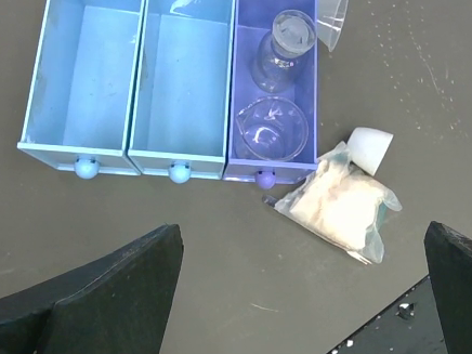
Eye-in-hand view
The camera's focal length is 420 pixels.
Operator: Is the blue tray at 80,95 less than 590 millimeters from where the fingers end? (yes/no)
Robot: Yes.
